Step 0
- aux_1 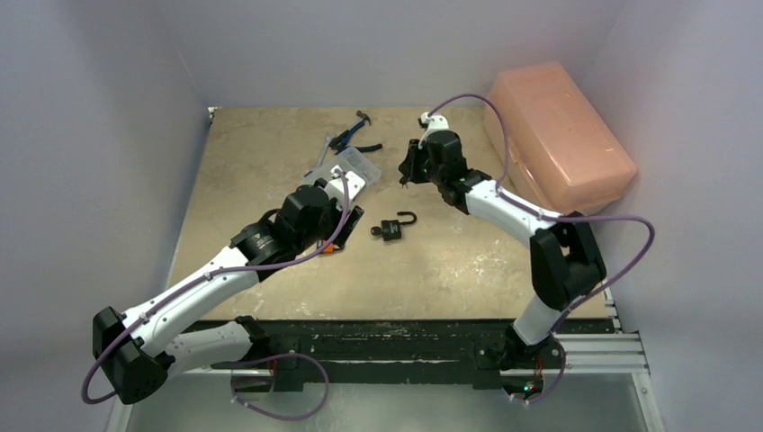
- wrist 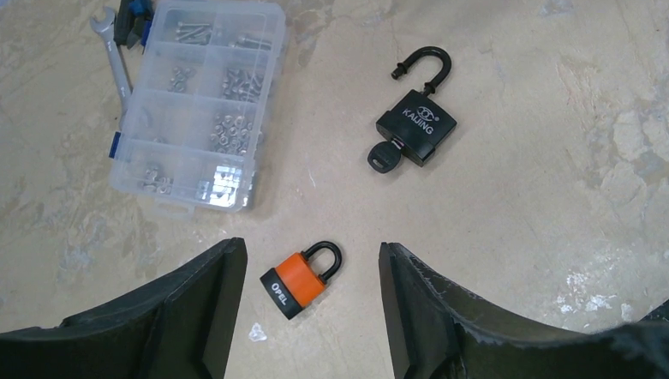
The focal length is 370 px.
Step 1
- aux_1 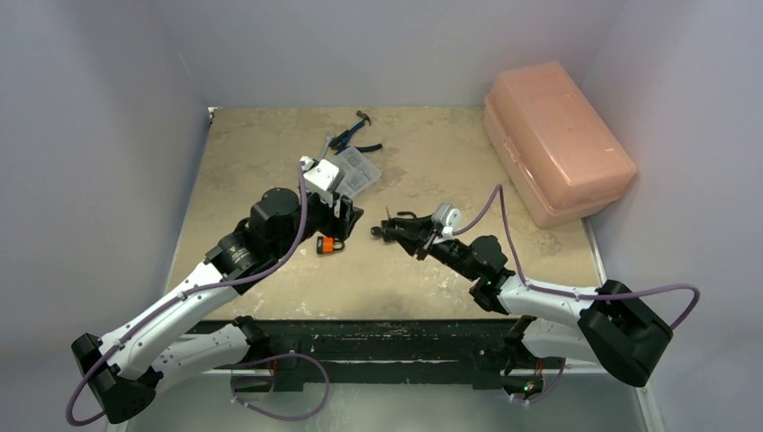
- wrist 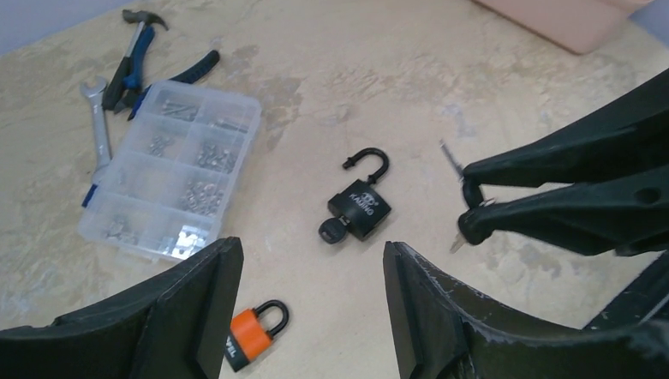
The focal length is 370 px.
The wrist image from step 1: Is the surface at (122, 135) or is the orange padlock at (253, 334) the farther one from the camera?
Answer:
I think the surface at (122, 135).
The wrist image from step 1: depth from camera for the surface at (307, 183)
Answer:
43.7 cm, roughly.
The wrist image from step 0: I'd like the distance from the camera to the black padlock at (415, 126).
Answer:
It's about 32.0 cm away.
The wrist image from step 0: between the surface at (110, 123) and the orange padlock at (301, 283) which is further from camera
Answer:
The surface at (110, 123) is deeper.
